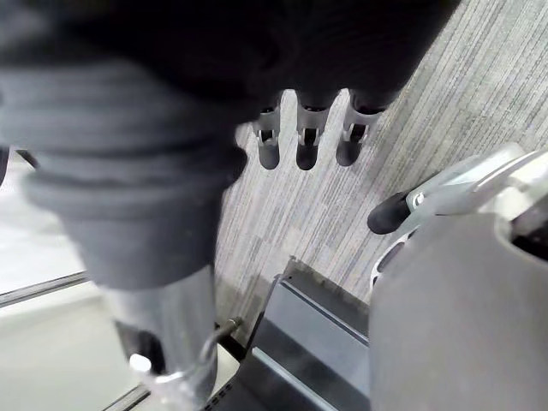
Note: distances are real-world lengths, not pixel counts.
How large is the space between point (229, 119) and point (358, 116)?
0.310 feet

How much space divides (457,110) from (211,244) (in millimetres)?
618

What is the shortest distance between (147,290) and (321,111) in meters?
0.121

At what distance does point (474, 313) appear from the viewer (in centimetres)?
9.4

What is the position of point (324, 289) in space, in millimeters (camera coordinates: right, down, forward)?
(144, 188, 655)

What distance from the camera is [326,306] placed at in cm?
55.3

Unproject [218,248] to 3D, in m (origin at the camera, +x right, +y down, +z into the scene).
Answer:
(-0.154, 0.106, 0.829)

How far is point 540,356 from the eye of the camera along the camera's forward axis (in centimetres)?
7.8

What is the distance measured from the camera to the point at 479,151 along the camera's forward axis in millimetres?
495

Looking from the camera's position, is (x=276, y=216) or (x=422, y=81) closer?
(x=422, y=81)

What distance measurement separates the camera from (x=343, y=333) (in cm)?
51.3

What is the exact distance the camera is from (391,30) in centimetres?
6.1

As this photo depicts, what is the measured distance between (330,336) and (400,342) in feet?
1.521

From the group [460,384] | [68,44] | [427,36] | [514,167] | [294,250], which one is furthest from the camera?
[294,250]

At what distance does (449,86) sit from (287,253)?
51.0 cm

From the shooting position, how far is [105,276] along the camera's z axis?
2.43 inches

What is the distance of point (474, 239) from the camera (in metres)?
0.113

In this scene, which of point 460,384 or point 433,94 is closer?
point 460,384

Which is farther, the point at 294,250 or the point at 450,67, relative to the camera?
the point at 294,250

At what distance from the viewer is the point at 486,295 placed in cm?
9.5

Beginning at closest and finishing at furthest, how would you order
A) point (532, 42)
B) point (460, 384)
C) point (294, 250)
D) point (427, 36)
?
1. point (427, 36)
2. point (460, 384)
3. point (532, 42)
4. point (294, 250)

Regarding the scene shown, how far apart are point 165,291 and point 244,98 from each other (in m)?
0.049

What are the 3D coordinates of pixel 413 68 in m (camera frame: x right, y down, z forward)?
(0.046, -0.046, 0.081)
